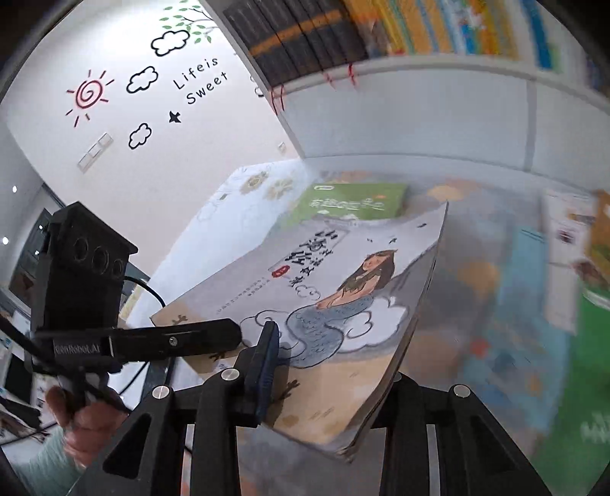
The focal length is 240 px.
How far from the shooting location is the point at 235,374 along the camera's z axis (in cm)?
7.1

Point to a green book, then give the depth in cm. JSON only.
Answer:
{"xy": [354, 198], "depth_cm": 33.9}

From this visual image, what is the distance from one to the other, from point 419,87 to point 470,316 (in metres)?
0.322

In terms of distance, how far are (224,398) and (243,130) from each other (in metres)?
1.745

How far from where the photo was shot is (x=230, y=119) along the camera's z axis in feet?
4.353

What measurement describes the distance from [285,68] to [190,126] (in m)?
1.189

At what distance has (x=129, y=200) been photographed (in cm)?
100.2

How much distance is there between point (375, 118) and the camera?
33.5cm

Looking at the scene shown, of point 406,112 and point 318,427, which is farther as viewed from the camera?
point 406,112

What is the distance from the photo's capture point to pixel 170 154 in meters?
1.111

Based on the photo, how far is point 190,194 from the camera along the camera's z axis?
1.278 metres

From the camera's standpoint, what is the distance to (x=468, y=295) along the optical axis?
0.188m

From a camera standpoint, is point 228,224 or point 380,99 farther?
point 228,224

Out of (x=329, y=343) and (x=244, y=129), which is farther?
(x=244, y=129)

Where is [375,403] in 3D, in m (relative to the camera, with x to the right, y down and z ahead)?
(0.021, 0.042, 0.061)

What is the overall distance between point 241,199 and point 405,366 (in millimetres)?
470

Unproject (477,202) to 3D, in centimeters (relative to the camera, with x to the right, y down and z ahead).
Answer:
(22.7, -8.5, 24.2)

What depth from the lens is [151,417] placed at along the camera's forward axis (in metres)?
0.045
